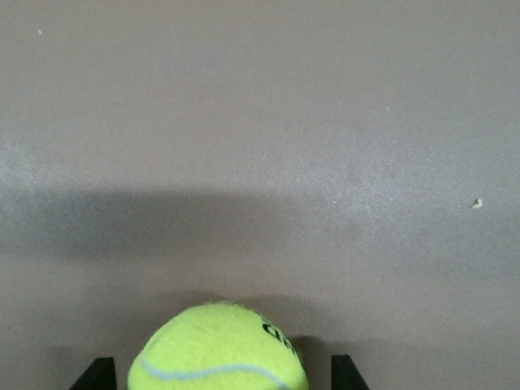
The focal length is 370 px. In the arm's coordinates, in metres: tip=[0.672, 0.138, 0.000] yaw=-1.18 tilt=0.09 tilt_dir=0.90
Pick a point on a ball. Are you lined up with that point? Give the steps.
Ball: at (219, 380)
Where the gripper would land: (224, 363)
Offset right in the picture: about 0.004 m
Offset up in the picture: about 0.015 m (measured parallel to the ground, though from here the point appears below the landing spot)
Picture right, in the arm's axes = (cos(yaw), sin(yaw)) = (cos(-1.18), sin(-1.18)) = (0.381, -0.925)
Picture up, in the arm's axes = (-sin(yaw), cos(yaw)) = (0.925, 0.381)
Move = offset right * picture right + offset up * picture up = 0.004 * (0.381, -0.925) + 0.015 * (0.925, 0.381) = (0.015, 0.002) m
Goal = tip + move = (0.672, 0.138) + (0.015, 0.002) = (0.687, 0.140) m
Distance to move = sqrt(0.015^2 + 0.002^2) = 0.015 m
Lined up (within 0.02 m)? 0.015 < 0.02, so yes
